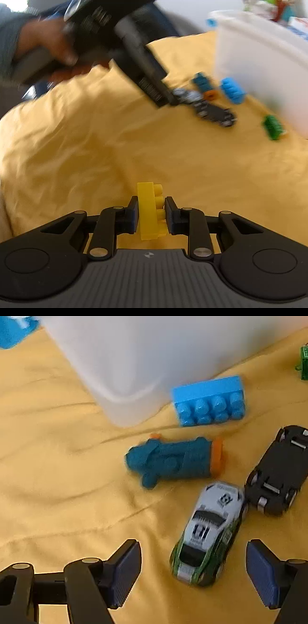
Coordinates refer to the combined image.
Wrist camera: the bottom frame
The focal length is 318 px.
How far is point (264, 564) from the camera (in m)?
0.111
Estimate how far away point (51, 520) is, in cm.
20.5
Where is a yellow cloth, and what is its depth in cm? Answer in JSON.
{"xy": [23, 449], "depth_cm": 24.7}
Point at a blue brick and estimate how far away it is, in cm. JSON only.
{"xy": [210, 401], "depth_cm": 20.7}
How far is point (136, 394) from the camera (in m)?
0.214
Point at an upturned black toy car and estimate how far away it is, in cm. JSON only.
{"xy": [282, 471], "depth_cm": 17.9}
